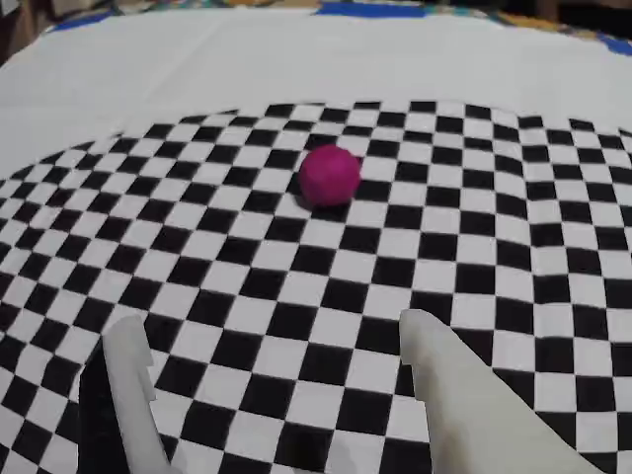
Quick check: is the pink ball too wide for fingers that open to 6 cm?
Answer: nope
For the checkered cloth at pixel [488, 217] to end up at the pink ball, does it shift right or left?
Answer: left
